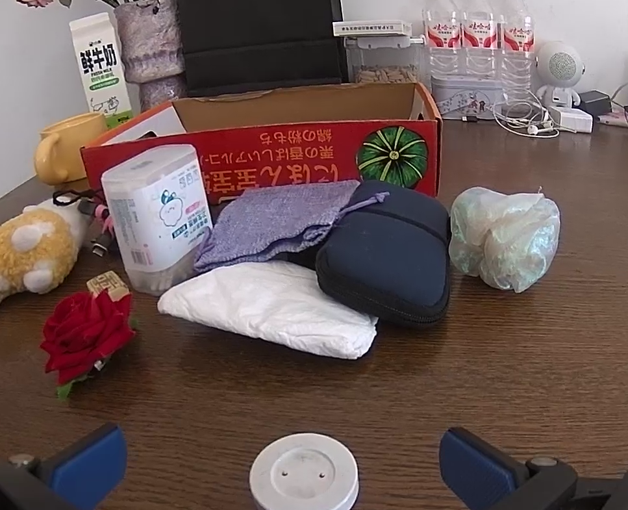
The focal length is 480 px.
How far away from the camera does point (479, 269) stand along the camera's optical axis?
0.273 metres

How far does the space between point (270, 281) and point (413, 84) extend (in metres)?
0.401

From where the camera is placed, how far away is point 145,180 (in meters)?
0.270

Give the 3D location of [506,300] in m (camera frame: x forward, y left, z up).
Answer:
(0.268, -0.113, -0.024)

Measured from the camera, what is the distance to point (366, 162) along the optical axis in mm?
392

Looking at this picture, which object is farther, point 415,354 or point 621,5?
point 621,5

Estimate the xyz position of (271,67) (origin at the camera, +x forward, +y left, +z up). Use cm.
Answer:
(72.4, 6.3, 29.8)

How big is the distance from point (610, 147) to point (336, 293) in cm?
54.2

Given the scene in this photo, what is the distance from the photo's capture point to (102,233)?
35.9 cm

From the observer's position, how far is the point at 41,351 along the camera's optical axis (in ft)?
0.847

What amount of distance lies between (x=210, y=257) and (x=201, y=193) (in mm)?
48

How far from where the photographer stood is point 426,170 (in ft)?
1.276

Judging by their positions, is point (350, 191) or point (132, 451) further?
point (350, 191)

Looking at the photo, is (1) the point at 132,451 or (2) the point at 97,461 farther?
(1) the point at 132,451

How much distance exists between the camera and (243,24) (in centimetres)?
69.9

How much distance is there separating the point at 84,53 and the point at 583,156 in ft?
2.458

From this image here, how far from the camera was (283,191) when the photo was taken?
0.384 m

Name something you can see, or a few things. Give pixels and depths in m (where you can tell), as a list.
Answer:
- crumpled plastic bag (504,238): 0.251 m
- purple pouch (276,229)
- yellow plush toy (13,258): 0.295 m
- open red cardboard box (285,158): 0.399 m
- navy case (387,252): 0.253 m
- white packet (276,307): 0.240 m
